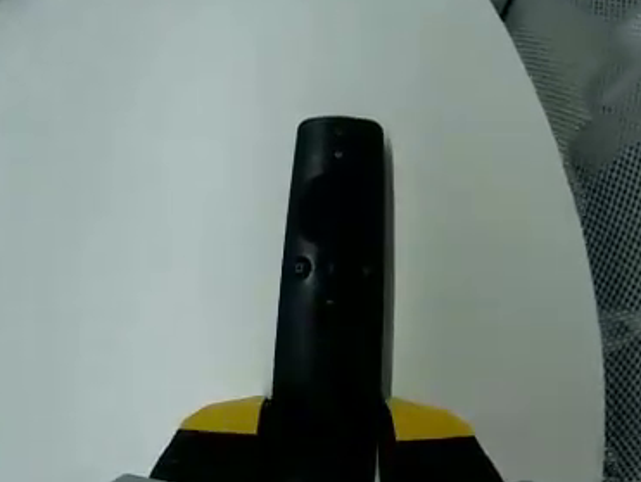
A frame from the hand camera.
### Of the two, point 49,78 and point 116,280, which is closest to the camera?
point 116,280

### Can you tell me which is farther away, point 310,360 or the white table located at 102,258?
the white table located at 102,258

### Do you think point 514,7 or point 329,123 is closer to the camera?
point 329,123

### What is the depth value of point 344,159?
140 mm

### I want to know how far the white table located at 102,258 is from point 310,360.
112 mm

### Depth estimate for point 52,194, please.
166 mm

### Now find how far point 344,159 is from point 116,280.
116 mm

